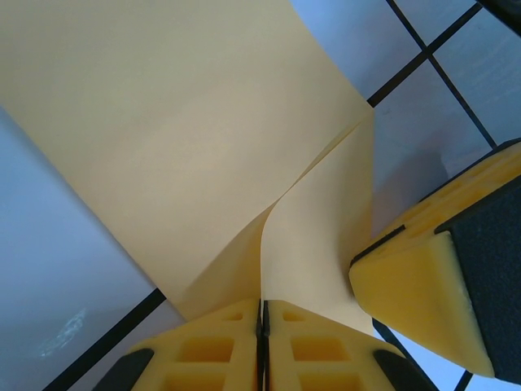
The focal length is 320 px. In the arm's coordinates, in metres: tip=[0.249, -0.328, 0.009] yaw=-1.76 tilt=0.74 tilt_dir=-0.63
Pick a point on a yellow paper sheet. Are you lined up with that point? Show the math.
Yellow paper sheet: pixel (180, 113)
Where the gripper would land if lowered vertically: (259, 313)
Offset right in the picture ≈ -0.026 m
Offset up in the picture ≈ 0.059 m
Picture right, in the arm's axes = (cos(yaw), sin(yaw)) = (cos(-1.76), sin(-1.76)) = (-0.188, -0.982)
Picture up, in the arm's axes = (-sin(yaw), cos(yaw)) = (0.982, -0.188)
Move = offset right * picture right + offset up * picture up = -0.026 * (-0.188, -0.982) + 0.059 * (0.982, -0.188) = (0.063, 0.014) m
New position = tip + move = (0.249, -0.328) + (0.063, 0.014) = (0.312, -0.314) m
Length of the move = sqrt(0.063^2 + 0.014^2) = 0.065 m
Lined up (within 0.02 m)? 0.065 >= 0.02, so no
